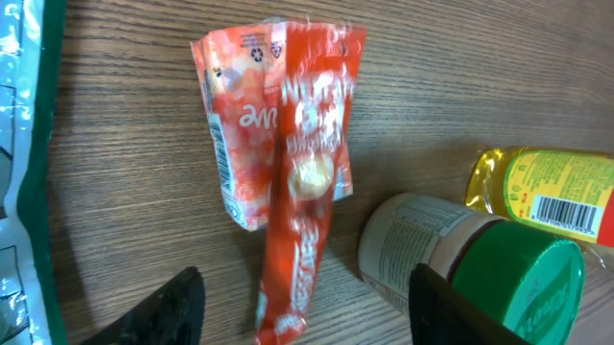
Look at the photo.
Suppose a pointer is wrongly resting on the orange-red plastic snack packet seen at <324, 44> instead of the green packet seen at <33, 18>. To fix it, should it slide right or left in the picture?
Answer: Left.
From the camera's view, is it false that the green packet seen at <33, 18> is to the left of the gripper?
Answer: No.
